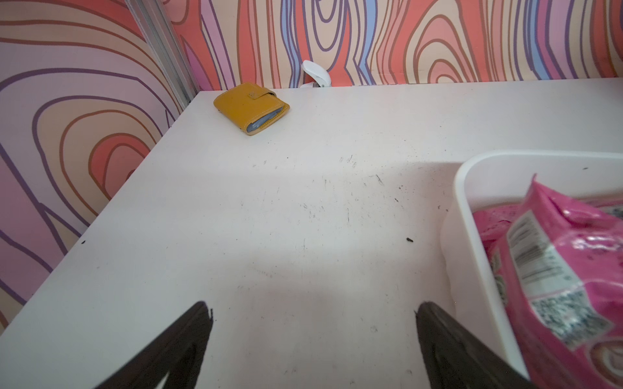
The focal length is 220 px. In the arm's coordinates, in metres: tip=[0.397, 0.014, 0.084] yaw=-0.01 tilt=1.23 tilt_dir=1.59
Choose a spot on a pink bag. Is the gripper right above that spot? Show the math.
Pink bag: pixel (555, 254)
Where the gripper would land: (319, 349)
Offset right in the image ~ 0.097 m
Offset up in the image ~ 0.013 m
Image right, in the arm's axes = (cos(yaw), sin(yaw)) = (cos(-0.01), sin(-0.01)) = (1.000, -0.010)
Image up, in the arm's axes = (-sin(yaw), cos(yaw)) = (0.010, 1.000)
Move = offset right * image right + offset up * image up = 0.097 * (1.000, -0.010) + 0.013 * (0.010, 1.000) = (0.097, 0.012) m
New position = tip + move = (0.397, 0.014) + (0.097, 0.012) = (0.494, 0.026) m
Distance to move = sqrt(0.097**2 + 0.012**2) = 0.098 m
Lined up (within 0.02 m)? 0.098 >= 0.02, so no
